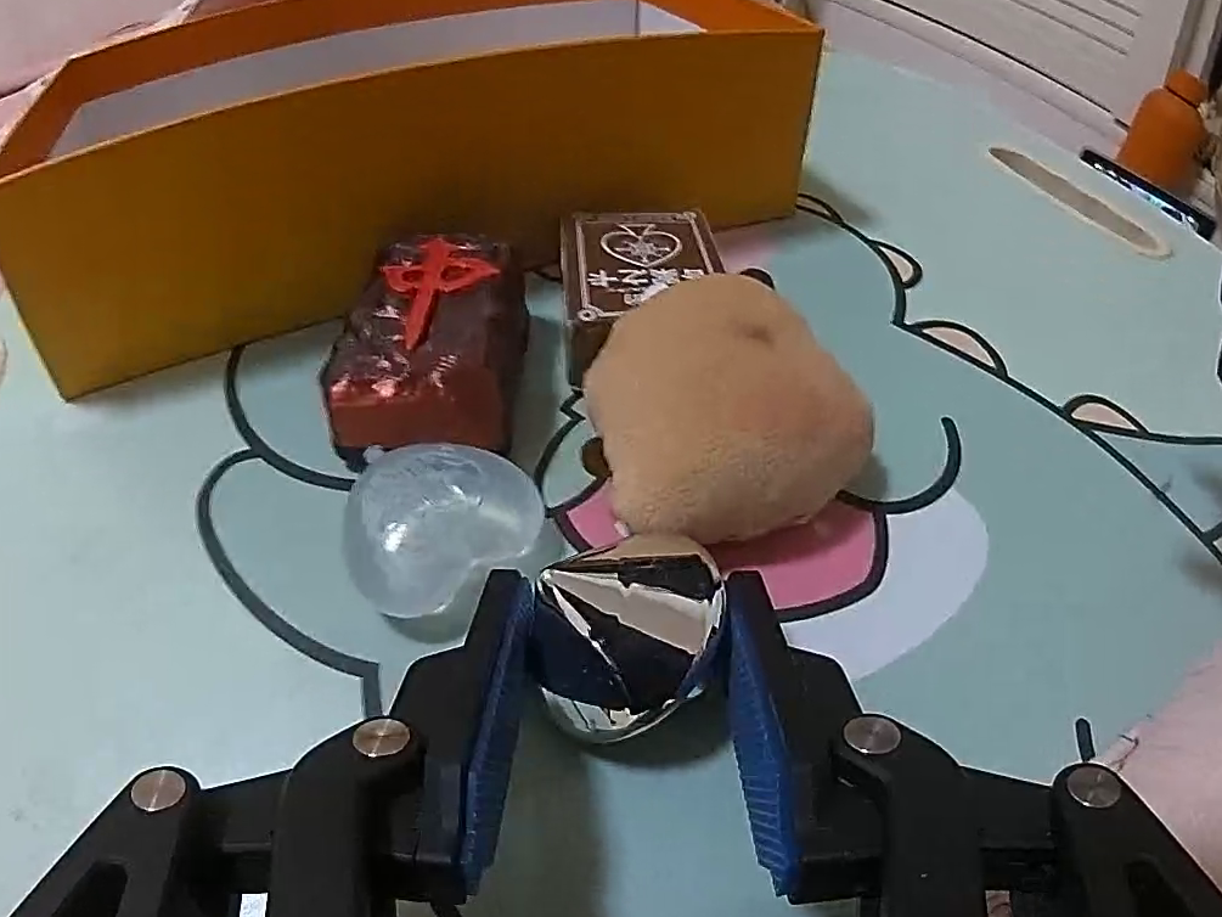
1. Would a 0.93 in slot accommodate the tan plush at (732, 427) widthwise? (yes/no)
no
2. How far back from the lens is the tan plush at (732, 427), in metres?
0.128
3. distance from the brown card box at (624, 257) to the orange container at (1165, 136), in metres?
0.667
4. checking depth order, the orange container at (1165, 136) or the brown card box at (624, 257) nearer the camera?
brown card box
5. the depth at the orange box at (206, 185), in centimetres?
15.1
